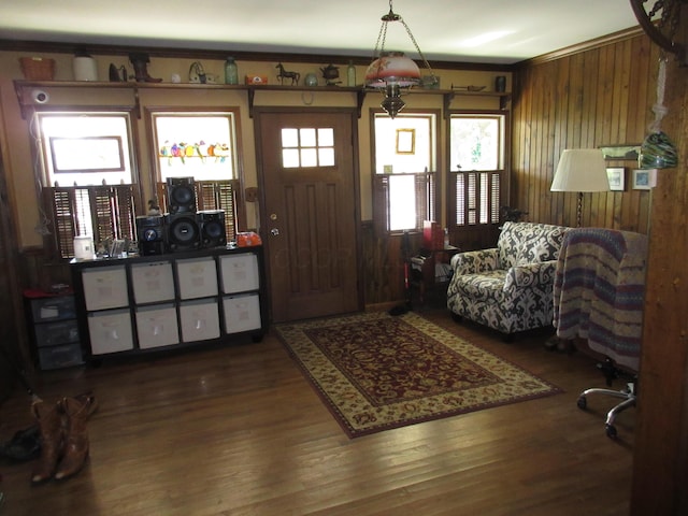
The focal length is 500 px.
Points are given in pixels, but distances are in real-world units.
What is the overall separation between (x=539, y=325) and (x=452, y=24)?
2.47 m

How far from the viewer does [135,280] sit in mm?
3896

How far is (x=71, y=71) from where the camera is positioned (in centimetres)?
404

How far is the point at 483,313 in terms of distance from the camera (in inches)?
169

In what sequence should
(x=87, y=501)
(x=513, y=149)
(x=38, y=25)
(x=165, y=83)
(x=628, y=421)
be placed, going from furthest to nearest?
(x=513, y=149), (x=165, y=83), (x=38, y=25), (x=628, y=421), (x=87, y=501)

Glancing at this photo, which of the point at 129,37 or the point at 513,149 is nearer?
the point at 129,37

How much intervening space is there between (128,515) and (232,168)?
3119mm

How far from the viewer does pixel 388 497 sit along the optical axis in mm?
2207

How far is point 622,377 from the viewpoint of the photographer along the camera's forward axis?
340 centimetres

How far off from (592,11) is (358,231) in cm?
264

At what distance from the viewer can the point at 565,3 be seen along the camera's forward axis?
333 centimetres

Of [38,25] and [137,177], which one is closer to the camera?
[38,25]

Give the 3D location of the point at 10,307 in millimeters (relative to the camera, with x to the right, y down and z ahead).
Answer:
(-2348, 352, 3527)

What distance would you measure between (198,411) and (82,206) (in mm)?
2143

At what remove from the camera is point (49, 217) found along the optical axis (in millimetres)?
4066

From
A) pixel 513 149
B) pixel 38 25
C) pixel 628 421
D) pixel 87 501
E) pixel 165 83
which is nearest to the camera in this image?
pixel 87 501

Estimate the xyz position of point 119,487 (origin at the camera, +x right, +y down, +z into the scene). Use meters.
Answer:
(-1.05, 1.07, 2.34)

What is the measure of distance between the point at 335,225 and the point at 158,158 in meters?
1.72

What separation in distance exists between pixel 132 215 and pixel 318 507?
311cm

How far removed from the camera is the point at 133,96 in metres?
4.21

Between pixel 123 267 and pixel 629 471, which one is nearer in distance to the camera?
pixel 629 471

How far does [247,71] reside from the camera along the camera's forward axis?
4516mm

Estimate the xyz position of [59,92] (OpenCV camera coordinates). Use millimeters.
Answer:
(-2268, -1316, 4000)
